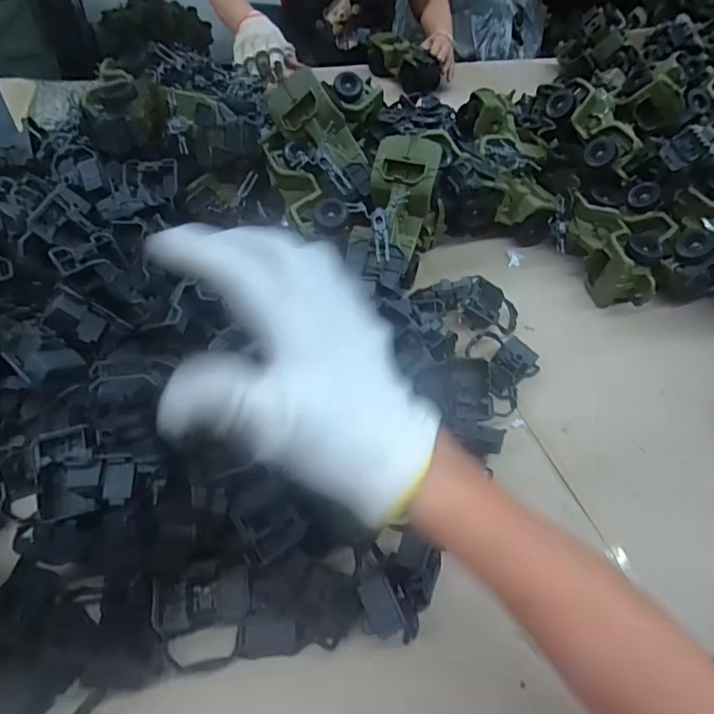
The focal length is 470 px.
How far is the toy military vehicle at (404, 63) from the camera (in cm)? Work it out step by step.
Endpoints: (368, 44), (439, 84)
Real size ≈ 17.7 cm
Size in pixels = sqrt((439 - 368)^2 + (84 - 44)^2) = 81 px
Distance from the camera = focal length * real size / size in pixels = 470 * 17.7 / 81 = 102.7 cm
